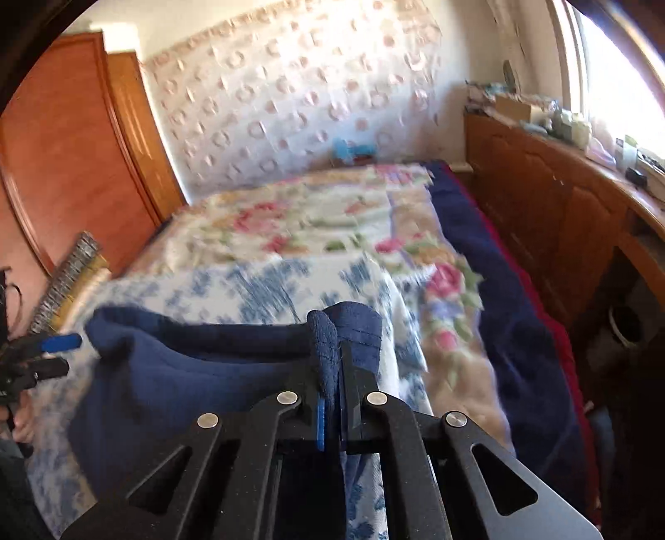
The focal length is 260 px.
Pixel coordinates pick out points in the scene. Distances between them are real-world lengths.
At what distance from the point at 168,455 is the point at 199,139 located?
2252 millimetres

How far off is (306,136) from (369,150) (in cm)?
47.2

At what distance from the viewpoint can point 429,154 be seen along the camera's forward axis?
162.9 centimetres

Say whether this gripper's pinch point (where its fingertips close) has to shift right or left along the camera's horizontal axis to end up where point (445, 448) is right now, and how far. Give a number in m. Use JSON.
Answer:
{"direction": "right", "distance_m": 0.031}

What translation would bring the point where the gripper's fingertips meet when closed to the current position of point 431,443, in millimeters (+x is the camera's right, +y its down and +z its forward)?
(29, 12, -67)

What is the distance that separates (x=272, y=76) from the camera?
132.8 centimetres

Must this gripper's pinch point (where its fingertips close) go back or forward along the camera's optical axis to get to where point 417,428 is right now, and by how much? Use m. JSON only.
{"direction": "back", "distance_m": 0.066}

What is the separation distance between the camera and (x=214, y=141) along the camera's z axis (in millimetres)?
1666

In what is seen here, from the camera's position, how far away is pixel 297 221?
0.91 m

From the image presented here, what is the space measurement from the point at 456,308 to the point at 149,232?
1.41m

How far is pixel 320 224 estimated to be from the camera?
849 millimetres

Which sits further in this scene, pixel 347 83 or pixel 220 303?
pixel 347 83

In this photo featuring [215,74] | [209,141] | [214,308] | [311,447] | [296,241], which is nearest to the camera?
[311,447]

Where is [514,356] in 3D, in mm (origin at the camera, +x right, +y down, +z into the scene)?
(341, 141, 381)

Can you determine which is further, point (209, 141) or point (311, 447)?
point (209, 141)

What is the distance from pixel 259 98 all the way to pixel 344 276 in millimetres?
1856

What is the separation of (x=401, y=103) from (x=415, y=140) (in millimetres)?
294

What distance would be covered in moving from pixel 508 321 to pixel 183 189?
246.3 centimetres

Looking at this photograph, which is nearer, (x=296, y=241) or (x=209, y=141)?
(x=296, y=241)

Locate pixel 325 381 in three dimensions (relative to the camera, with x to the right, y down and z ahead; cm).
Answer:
(-0.3, 3.6, 8.8)

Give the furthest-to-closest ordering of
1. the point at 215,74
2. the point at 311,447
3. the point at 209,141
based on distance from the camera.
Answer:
the point at 209,141
the point at 215,74
the point at 311,447

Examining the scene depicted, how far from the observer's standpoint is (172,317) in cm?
24.8

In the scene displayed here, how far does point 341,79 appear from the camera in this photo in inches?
52.73

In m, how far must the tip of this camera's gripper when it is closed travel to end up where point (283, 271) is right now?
0.15

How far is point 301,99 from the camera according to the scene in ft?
4.79

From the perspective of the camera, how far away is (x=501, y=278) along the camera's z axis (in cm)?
52.6

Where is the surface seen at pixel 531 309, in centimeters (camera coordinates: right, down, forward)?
(43.2, 6.1, 43.5)
